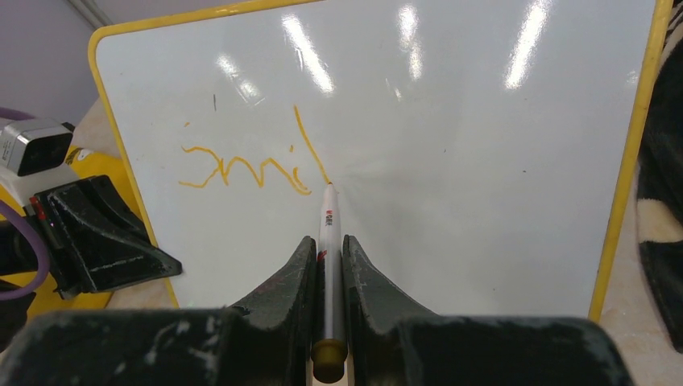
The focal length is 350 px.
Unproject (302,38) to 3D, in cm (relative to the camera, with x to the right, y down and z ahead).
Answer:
(-2.3, -9.4, 20.7)

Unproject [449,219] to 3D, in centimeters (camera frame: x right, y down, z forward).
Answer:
(6.8, 1.5, 21.9)

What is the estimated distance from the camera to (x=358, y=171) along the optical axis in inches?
8.87

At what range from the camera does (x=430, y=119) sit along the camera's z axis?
0.657 ft

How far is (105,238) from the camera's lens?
11.84 inches

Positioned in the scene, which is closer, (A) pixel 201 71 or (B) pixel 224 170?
(A) pixel 201 71

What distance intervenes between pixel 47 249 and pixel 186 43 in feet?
0.716

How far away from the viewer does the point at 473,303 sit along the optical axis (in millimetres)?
238

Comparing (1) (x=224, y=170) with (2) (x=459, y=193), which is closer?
(2) (x=459, y=193)

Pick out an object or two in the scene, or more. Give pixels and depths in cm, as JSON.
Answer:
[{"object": "white marker", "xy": [327, 225], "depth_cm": 16.1}]

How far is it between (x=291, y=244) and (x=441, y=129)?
0.140 metres

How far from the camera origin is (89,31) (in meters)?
0.700

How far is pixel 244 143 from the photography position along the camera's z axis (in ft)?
0.802

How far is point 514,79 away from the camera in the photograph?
0.593ft

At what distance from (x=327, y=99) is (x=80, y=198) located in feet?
0.801

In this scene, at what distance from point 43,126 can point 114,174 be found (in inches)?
7.87

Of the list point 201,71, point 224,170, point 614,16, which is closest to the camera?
point 614,16

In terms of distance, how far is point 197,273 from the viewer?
12.39 inches
